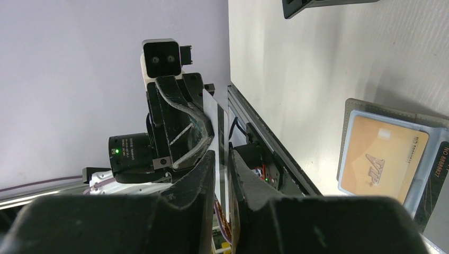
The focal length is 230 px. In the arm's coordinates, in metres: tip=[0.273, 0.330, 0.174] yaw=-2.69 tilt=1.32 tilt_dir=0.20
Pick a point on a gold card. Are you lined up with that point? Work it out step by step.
Gold card: at (387, 145)
Where the gripper would land if lowered straight down: (402, 120)
Error right in the picture ≈ 0.001 m
Error up in the picture ≈ -0.025 m
Picture right, in the arm's axes = (cos(yaw), sin(yaw)) = (cos(-2.69), sin(-2.69)) = (-0.900, -0.436)
Picture up, in the arm's axes = (-sin(yaw), cos(yaw)) = (0.436, -0.900)
Move = error right × picture right + error up × picture up = 0.001 × (-0.900, -0.436) + (-0.025) × (0.436, -0.900) = (-0.012, 0.022) m
Goal = tip + move = (0.273, 0.330) + (-0.012, 0.022) = (0.261, 0.352) m
Distance to move = √((-0.012)² + 0.022²) = 0.025 m
Lined up (within 0.02 m)? 0.025 ≥ 0.02, so no
